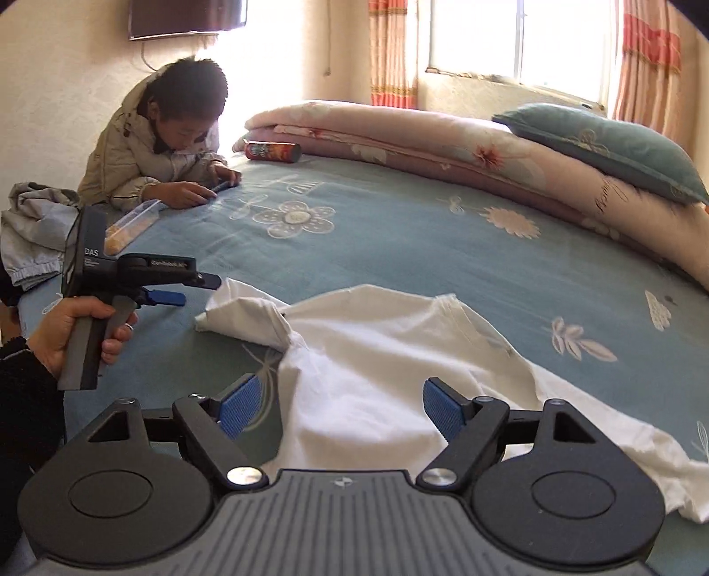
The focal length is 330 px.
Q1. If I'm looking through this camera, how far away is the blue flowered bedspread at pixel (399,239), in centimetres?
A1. 57cm

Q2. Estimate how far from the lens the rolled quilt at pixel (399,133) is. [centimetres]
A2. 90cm

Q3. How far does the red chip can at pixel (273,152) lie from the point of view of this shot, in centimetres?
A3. 101cm

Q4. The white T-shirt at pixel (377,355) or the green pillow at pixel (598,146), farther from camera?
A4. the green pillow

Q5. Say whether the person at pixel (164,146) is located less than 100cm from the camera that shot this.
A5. yes

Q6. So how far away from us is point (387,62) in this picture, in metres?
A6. 2.04m

